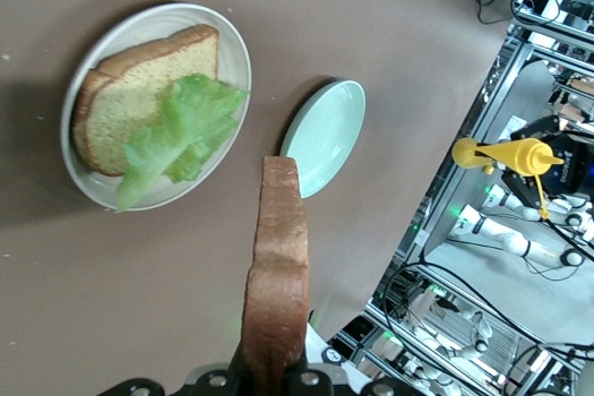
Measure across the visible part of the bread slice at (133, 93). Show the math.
Physical size ≈ 14.8 cm
Edge pixels: (78, 150), (202, 25)
Size in pixels = √((202 − 78)² + (150 − 25)²) = 176 px
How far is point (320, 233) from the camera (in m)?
0.924
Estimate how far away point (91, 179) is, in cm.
36.6
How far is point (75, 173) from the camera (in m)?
0.339
